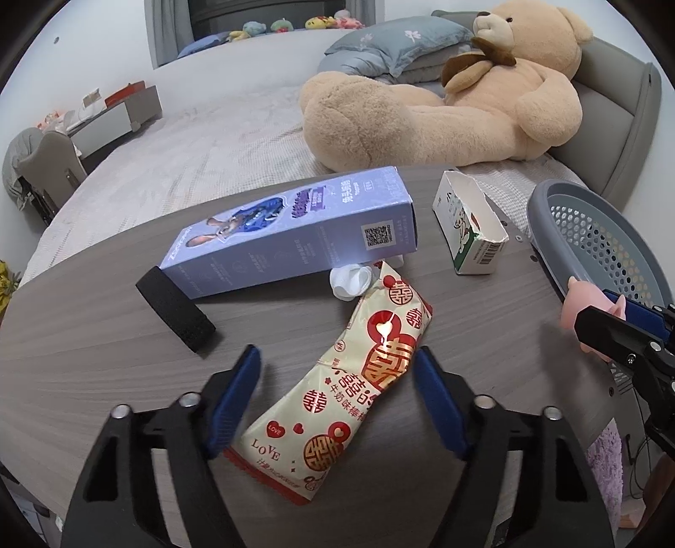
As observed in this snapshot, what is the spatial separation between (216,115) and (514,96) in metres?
1.125

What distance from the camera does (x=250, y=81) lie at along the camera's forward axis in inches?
45.20

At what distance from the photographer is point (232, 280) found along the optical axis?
0.140m

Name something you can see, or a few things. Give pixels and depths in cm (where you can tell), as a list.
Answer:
- purple carton (295,236): 11.6 cm
- open white-green box (468,228): 14.5 cm
- large teddy bear (443,97)
- wooden table (85,337)
- black strap (175,310): 11.8 cm

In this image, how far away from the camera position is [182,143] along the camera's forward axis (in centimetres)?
66.5

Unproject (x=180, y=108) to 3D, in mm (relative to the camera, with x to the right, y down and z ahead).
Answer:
(-996, -1097, 1130)

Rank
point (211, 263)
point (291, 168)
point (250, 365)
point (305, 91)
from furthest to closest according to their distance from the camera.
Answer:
1. point (305, 91)
2. point (291, 168)
3. point (211, 263)
4. point (250, 365)

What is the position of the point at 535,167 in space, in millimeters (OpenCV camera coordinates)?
(561, -325, 521)

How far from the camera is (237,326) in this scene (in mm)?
145

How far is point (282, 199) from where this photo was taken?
5.41 inches

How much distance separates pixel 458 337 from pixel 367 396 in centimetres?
7.3

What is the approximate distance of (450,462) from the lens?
9.3 centimetres

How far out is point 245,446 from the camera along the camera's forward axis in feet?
0.260

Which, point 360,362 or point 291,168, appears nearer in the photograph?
point 360,362

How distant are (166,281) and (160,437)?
9.4cm

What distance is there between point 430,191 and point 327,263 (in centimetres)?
16.0

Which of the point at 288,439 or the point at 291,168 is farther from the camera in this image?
the point at 291,168

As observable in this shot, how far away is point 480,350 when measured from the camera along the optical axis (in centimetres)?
12.9
